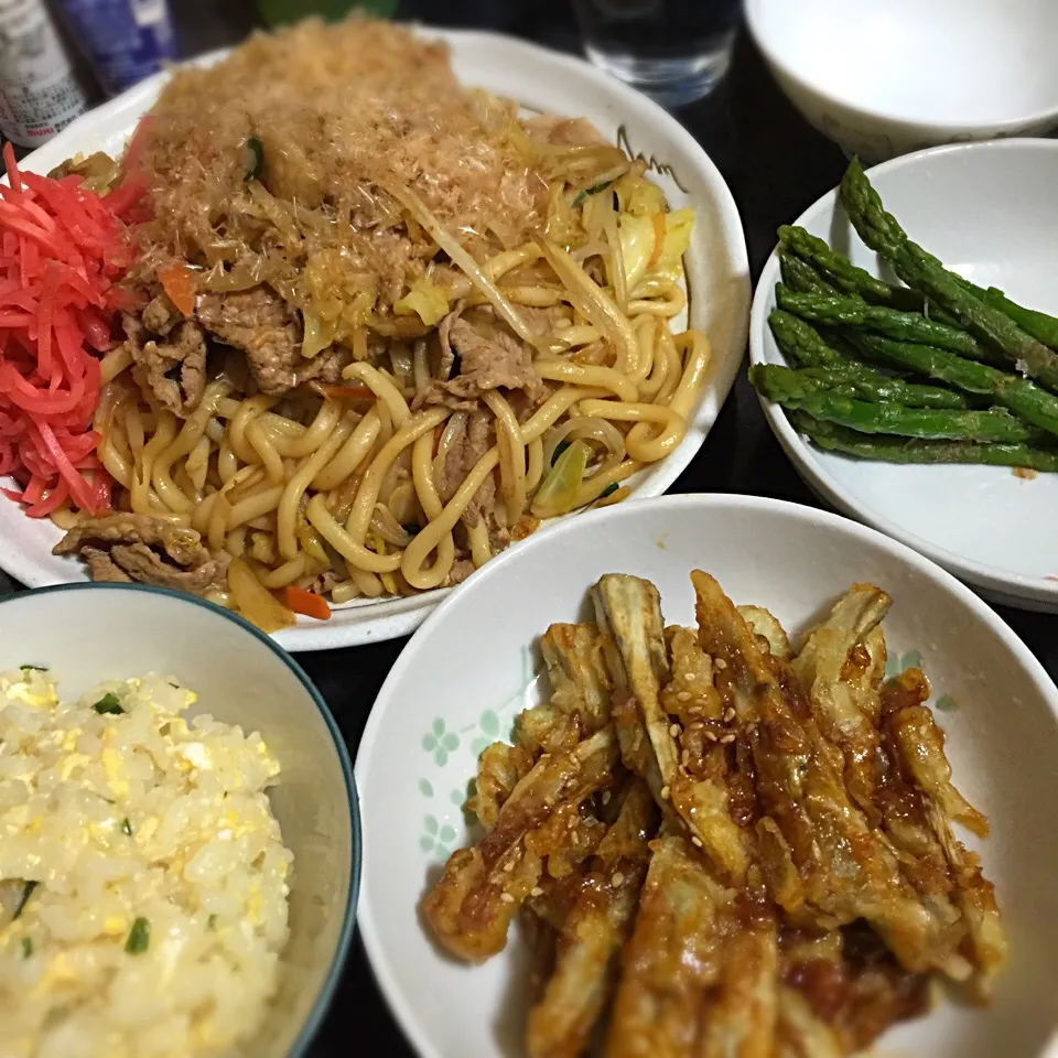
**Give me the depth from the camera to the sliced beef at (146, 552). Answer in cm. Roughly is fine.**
40 cm.

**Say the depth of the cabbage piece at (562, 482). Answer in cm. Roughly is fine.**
41 cm.

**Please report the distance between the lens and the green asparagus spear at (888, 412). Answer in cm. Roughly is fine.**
41 cm.

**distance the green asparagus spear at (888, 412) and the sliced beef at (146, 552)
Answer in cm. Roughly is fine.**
21 cm.

